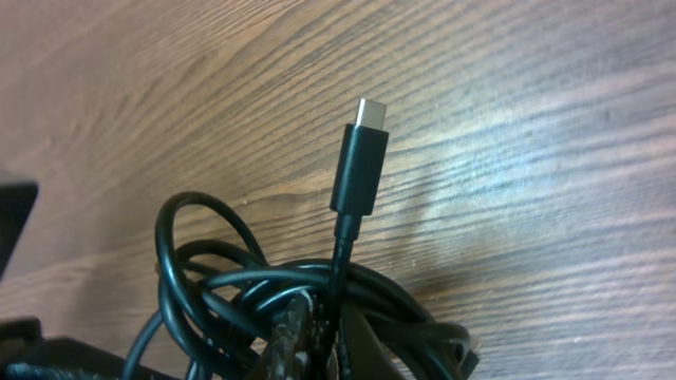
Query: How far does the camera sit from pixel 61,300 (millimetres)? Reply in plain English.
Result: In camera coordinates, pixel 61,300 has a depth of 283 mm.
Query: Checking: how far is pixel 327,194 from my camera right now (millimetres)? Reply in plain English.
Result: The photo places pixel 327,194 at a depth of 210 mm.
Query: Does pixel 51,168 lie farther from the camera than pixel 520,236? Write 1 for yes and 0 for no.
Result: 1
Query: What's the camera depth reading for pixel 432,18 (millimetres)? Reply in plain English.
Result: Pixel 432,18 sits 202 mm from the camera.
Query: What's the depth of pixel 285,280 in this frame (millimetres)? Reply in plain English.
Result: The distance between the lens and pixel 285,280 is 106 mm.
